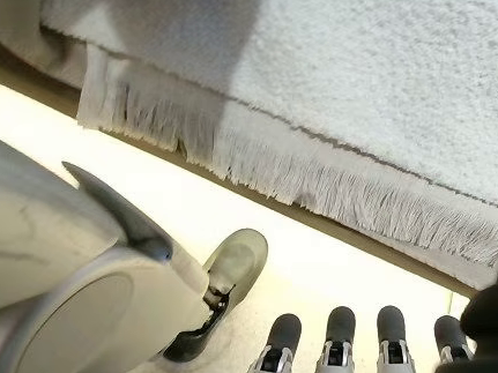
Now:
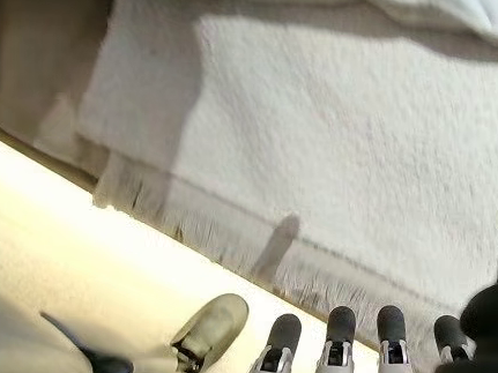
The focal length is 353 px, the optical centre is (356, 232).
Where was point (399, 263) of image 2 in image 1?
[434, 155]
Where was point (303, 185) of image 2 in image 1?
[314, 64]
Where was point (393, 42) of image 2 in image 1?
out of view
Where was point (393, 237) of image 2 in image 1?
[426, 122]
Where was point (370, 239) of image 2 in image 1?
[399, 127]
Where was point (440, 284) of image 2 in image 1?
[483, 176]
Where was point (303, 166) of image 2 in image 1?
[312, 39]
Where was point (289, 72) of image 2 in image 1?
out of view
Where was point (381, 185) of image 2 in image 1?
[410, 55]
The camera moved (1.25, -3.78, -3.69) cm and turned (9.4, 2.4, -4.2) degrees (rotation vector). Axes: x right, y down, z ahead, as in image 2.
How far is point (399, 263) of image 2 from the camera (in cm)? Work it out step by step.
Same point in image 1: (434, 155)
Lens distortion: small
With the camera's turn undone = (434, 155) rotated by (-9.4, -2.4, 4.2) degrees = (420, 220)
Shift in y = 220 − 263 = -43 px
Pixels from centre = 220 − 232 = -12 px
Depth = (focal length × move down − pixels from centre × move ahead) ÷ shift = (353 × (-3.78) − (-12) × (-3.69)) ÷ (-43) = (-1334.34 − 44.28) ÷ (-43) = -1378.62 ÷ (-43) = 32.1 cm
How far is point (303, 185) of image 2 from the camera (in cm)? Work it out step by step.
Same point in image 1: (314, 64)
Lens distortion: small
With the camera's turn undone = (314, 64) rotated by (-9.4, -2.4, 4.2) degrees = (312, 127)
Shift in y = 127 − 185 = -58 px
Pixels from centre = 127 − 232 = -105 px
Depth = (focal length × move down − pixels from centre × move ahead) ÷ shift = (353 × (-3.78) − (-105) × (-3.69)) ÷ (-58) = (-1334.34 − 387.45) ÷ (-58) = -1721.79 ÷ (-58) = 29.7 cm
